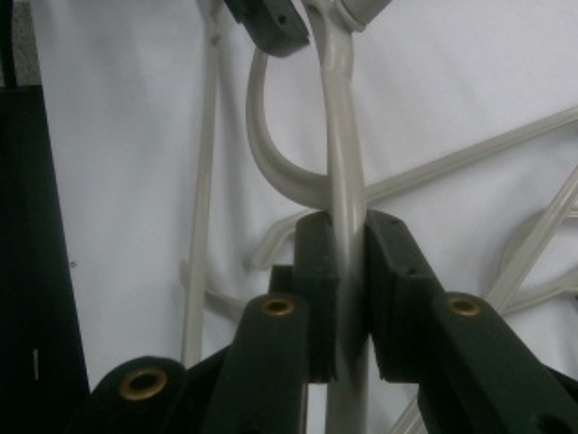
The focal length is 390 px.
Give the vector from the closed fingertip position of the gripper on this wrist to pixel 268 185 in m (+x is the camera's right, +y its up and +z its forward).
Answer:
(-0.027, 0.025, 0.116)

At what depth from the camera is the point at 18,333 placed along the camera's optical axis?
7.28 inches

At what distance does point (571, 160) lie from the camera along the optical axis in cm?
26.6

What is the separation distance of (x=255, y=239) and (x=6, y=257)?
12.3 centimetres

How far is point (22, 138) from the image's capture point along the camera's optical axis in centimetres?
25.1

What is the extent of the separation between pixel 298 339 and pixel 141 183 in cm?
18.1

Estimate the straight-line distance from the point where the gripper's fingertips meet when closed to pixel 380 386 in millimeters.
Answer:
113

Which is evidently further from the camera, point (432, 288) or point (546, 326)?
point (546, 326)

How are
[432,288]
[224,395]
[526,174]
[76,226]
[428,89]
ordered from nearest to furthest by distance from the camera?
1. [224,395]
2. [432,288]
3. [76,226]
4. [526,174]
5. [428,89]

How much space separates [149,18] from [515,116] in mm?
266

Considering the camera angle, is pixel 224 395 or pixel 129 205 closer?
pixel 224 395

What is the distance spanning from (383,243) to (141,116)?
7.74 inches

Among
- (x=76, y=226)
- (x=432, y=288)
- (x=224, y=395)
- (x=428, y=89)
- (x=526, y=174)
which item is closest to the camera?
(x=224, y=395)

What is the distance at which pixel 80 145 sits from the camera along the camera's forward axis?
0.734 feet

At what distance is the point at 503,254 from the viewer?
0.225 m

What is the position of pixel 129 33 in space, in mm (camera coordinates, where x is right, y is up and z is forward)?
(-104, 120, 260)

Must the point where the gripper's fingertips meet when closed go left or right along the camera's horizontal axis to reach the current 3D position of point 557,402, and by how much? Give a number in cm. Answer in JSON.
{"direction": "right", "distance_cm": 1.8}

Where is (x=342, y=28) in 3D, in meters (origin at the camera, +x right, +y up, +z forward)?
(0.017, 0.060, 0.124)

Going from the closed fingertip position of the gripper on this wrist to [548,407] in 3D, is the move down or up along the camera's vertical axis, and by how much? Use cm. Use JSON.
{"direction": "down", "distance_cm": 1.7}

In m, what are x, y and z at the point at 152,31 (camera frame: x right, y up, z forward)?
(-0.090, 0.123, 0.264)

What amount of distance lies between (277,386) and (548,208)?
0.256m

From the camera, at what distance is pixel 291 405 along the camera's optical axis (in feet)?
0.161

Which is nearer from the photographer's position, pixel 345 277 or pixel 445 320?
pixel 445 320

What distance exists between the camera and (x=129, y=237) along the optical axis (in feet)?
0.675

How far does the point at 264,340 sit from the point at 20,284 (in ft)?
0.601

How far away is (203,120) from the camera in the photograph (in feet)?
0.787

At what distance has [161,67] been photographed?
25.2 cm
